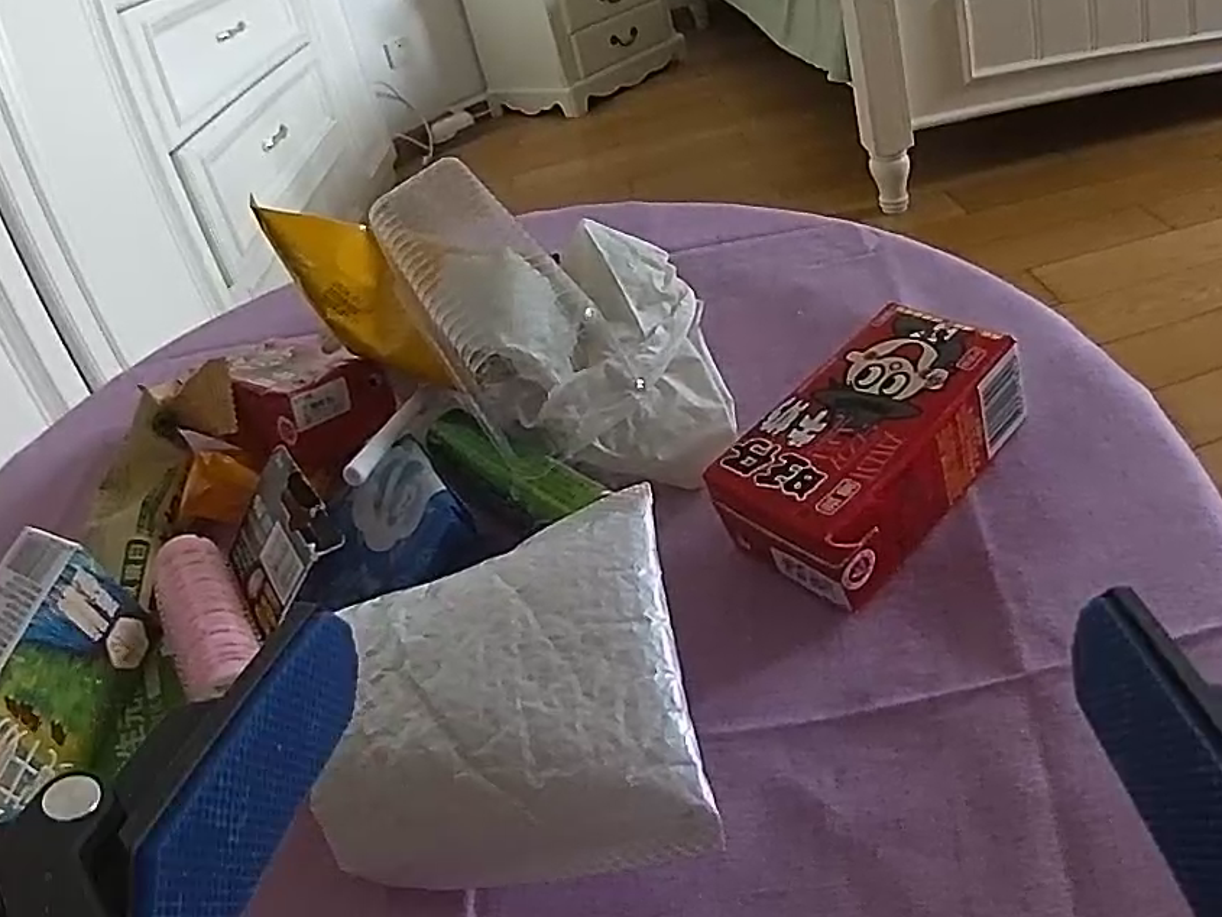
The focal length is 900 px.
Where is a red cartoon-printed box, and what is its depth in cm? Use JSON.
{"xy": [868, 451], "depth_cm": 21.3}
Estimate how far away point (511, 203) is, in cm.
217.1
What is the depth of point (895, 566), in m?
0.217
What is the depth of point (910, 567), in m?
0.218
